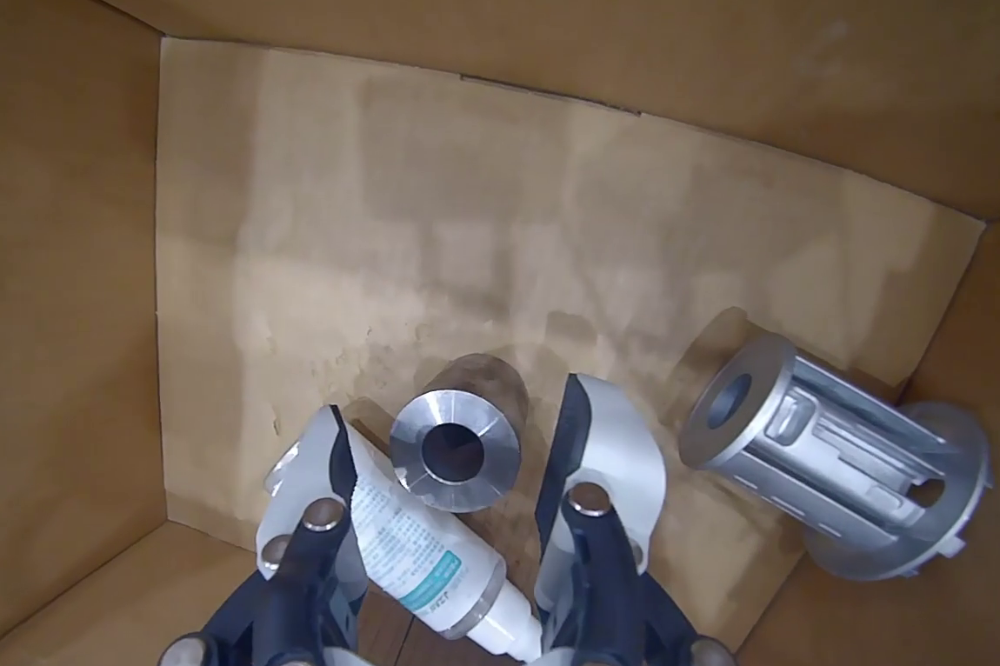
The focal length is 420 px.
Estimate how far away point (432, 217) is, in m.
0.151
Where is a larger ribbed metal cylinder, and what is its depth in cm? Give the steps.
Pixel: (458, 436)
Opposite edges: (394, 422), (520, 439)
Apparent span = √((520 − 394)² + (439 − 422)²) = 127 px
Physical span ≈ 3.7 cm
Depth = focal length × physical span ÷ apparent span = 420 × 3.7 ÷ 127 = 12.2 cm
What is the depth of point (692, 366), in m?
0.148
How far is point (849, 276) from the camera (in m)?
0.130
